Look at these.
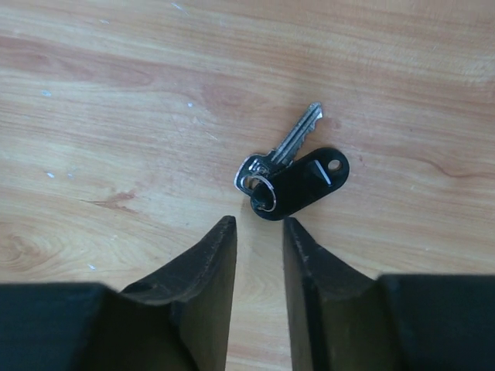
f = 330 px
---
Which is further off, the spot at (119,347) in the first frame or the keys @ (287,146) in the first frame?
the keys @ (287,146) in the first frame
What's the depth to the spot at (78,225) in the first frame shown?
17.8 centimeters
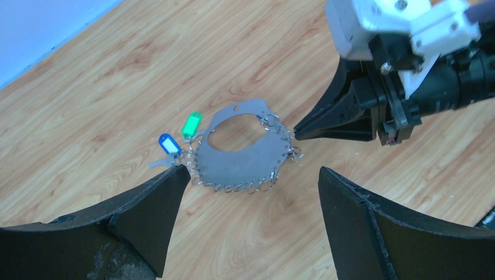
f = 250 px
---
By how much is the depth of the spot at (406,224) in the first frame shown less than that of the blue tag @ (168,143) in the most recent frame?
24.5 centimeters
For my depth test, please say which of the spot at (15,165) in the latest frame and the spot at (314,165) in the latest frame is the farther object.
the spot at (15,165) in the latest frame
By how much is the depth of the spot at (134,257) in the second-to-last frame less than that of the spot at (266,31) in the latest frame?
27.1 centimeters
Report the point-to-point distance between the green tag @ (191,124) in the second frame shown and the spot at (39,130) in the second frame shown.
29.1 centimeters
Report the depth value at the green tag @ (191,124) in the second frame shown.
40.7 centimeters
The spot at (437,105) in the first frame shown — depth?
13.8 centimeters
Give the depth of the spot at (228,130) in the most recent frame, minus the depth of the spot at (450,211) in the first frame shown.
25.0 centimeters
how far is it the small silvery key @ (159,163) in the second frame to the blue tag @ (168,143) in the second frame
3.5 centimeters
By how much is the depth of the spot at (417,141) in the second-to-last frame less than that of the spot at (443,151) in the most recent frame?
20.4 centimeters
